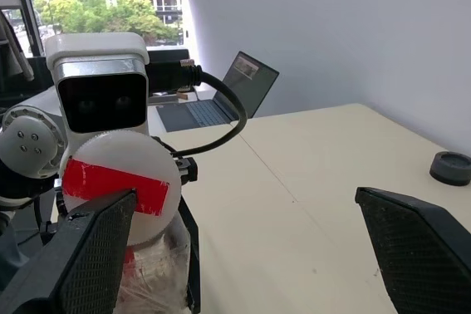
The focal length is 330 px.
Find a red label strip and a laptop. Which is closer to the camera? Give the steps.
Red label strip: pixel (86, 182), depth ≈ 12.0 cm
Laptop: pixel (250, 78), depth ≈ 106.8 cm
Comparison: 12.0 < 106.8
Closer: red label strip
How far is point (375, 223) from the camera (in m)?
0.094
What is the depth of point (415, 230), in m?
0.076
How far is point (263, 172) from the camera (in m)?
0.588
